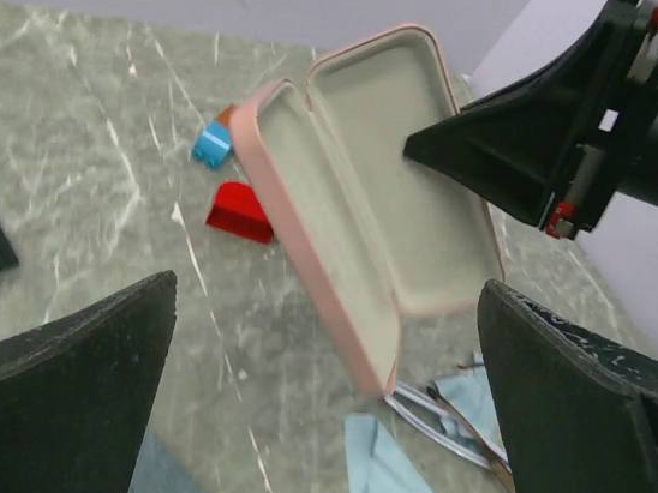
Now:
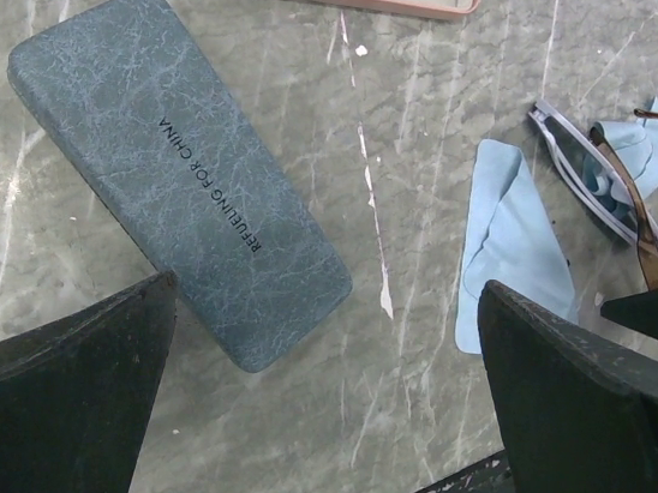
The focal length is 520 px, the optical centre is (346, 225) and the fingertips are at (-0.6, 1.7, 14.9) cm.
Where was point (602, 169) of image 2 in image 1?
[445, 418]
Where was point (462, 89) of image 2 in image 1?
[323, 383]
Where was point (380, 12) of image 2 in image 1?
[253, 345]
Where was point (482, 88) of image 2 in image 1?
[338, 379]
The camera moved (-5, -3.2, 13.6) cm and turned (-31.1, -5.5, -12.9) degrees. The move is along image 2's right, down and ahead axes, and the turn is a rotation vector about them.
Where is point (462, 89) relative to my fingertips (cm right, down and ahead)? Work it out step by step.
In image 1: (323, 383)
Lens distortion: small
With the camera's turn undone = (323, 383) rotated by (31.1, 5.5, 12.9) degrees = (372, 92)
Parallax in x = 372 - 462 = -90 px
Pixels from centre = 372 - 346 = 26 px
Depth = (focal length × move right - pixels from centre × move ahead) / parallax = (520 × (-5) - 26 × 13.6) / (-90) = (-2600 - 353.6) / (-90) = -2953.6 / (-90) = 32.8 cm
Right of the camera = (x - centre x) × depth / focal length = (462 - 346) × 32.8 / 520 = 7.3 cm
Down from the camera = (y - centre y) × depth / focal length = (89 - 225) × 32.8 / 520 = -8.6 cm
Offset = (right, down, depth) - fingertips = (7.3, -8.6, 32.8) - (-0.6, 1.7, 14.9) = (7.9, -10.3, 17.9) cm
Between the fingers? no
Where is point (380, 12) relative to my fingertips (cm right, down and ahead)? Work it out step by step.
In image 1: (253, 345)
Lens distortion: small
With the camera's turn undone = (253, 345) rotated by (31.1, 5.5, 12.9) degrees = (310, 38)
Parallax in x = 310 - 380 = -70 px
Pixels from centre = 310 - 346 = -36 px
Depth = (focal length × move right - pixels from centre × move ahead) / parallax = (520 × (-5) - (-36) × 13.6) / (-70) = (-2600 - (-489.6)) / (-70) = -2110.4 / (-70) = 30.1 cm
Right of the camera = (x - centre x) × depth / focal length = (380 - 346) × 30.1 / 520 = 2.0 cm
Down from the camera = (y - centre y) × depth / focal length = (12 - 225) × 30.1 / 520 = -12.3 cm
Offset = (right, down, depth) - fingertips = (2.0, -12.3, 30.1) - (-0.6, 1.7, 14.9) = (2.6, -14.0, 15.2) cm
Between the fingers? no
